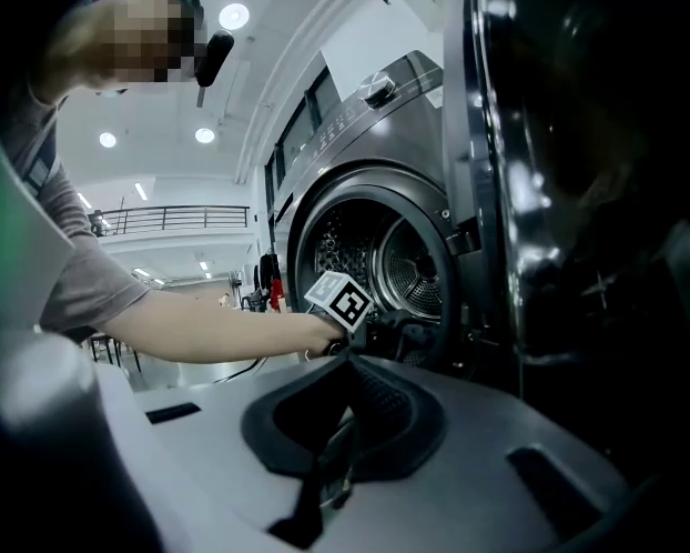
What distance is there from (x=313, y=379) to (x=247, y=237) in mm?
5528

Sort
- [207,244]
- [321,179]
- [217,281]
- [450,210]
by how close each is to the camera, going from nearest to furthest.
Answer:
[450,210]
[321,179]
[207,244]
[217,281]

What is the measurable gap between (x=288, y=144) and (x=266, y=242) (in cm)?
245.9

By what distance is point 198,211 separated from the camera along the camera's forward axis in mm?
3784

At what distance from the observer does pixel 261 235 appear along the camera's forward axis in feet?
12.820

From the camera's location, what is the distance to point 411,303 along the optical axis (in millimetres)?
707

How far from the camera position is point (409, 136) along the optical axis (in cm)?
16.6

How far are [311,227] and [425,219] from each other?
0.881ft

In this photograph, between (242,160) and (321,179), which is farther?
(242,160)

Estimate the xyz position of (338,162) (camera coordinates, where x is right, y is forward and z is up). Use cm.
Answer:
(-1.1, 25.4, 19.6)

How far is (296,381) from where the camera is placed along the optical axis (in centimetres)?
7.2

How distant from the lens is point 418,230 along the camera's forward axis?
0.637 ft

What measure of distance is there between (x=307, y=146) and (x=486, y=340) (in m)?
0.470

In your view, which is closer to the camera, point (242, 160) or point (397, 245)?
point (397, 245)

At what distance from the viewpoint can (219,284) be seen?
4.612 meters

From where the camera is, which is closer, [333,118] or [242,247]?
[333,118]

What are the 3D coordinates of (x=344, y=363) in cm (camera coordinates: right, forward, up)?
(0.0, 9.6, -5.4)

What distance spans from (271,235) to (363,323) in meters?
4.408

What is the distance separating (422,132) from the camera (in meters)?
0.155

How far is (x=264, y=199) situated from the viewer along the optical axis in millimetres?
4093

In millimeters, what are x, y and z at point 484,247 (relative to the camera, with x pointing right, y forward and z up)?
(91, 89, 19)

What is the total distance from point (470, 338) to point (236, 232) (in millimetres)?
5511

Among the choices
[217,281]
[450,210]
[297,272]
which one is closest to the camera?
[450,210]
